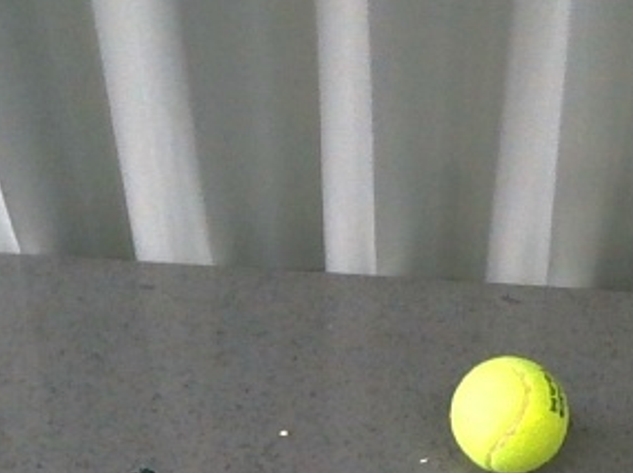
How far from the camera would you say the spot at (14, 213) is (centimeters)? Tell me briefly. The camera sees the spot at (14, 213) at a depth of 73.5 centimeters.
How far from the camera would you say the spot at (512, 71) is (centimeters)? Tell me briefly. The camera sees the spot at (512, 71) at a depth of 62.4 centimeters.
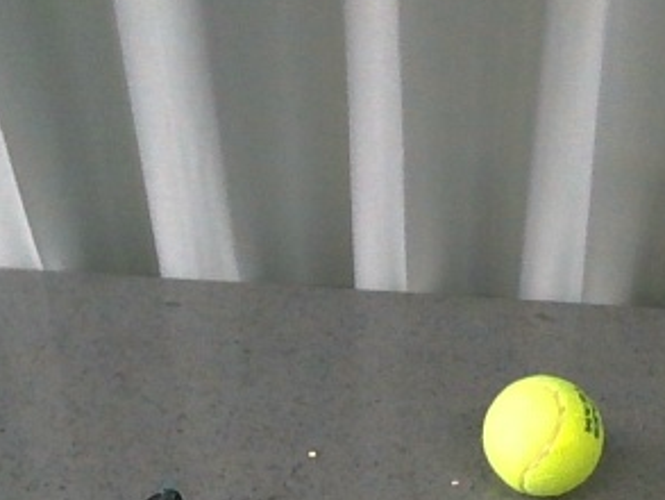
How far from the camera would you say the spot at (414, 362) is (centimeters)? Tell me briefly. The camera sees the spot at (414, 362) at a depth of 62.4 centimeters.
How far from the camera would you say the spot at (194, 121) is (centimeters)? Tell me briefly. The camera sees the spot at (194, 121) at a depth of 67.2 centimeters.
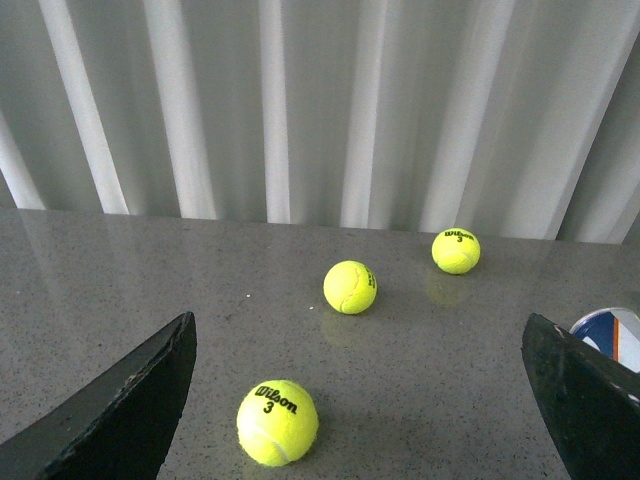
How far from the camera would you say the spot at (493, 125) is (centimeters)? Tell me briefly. The camera sees the spot at (493, 125) at a depth of 61.0 centimeters.
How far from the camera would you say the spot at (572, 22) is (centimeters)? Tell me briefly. The camera sees the spot at (572, 22) at a depth of 53.9 centimeters.
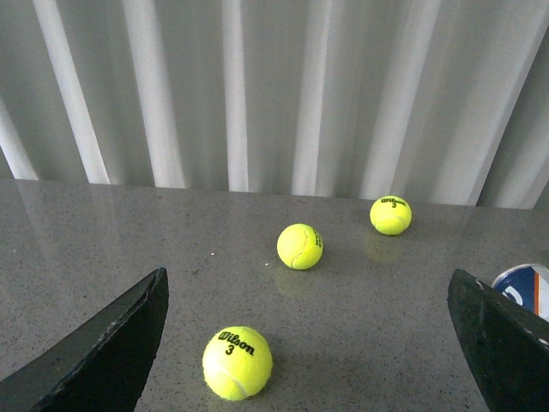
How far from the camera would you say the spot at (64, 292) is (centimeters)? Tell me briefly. The camera sees the spot at (64, 292) at a depth of 44.8 centimeters.
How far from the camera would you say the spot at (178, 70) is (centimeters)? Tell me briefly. The camera sees the spot at (178, 70) at a depth of 58.9 centimeters.
